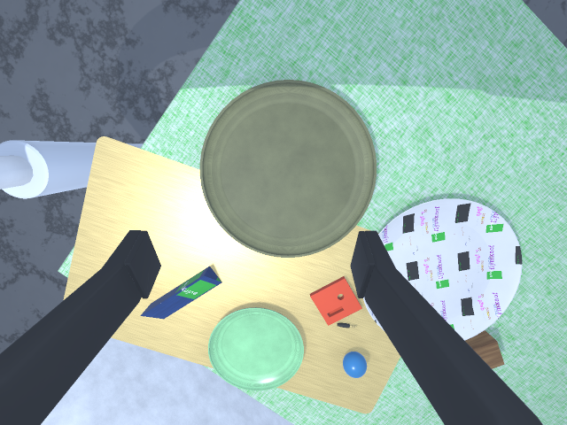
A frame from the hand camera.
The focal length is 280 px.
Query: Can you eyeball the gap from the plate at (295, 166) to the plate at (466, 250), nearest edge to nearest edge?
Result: 1.5 inches
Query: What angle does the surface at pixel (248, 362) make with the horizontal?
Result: 0°
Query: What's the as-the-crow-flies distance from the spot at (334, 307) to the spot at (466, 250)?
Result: 9.7 inches
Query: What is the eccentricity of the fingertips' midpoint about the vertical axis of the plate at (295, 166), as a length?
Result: 0.8 inches
